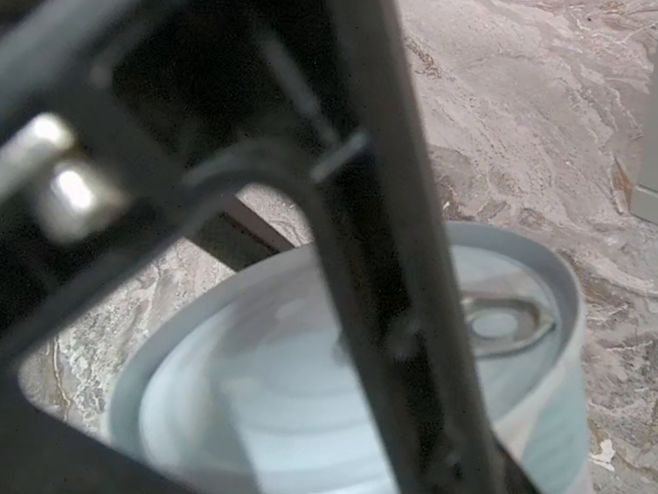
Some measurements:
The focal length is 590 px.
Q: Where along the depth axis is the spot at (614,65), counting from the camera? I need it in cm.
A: About 44.2cm.
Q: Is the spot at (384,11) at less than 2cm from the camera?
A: No.
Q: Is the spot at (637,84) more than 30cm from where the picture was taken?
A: Yes.
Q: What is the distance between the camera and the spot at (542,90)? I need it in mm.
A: About 444mm.
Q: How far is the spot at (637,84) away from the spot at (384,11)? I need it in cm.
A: About 46.2cm.
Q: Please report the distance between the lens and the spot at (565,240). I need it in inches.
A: About 13.3in.
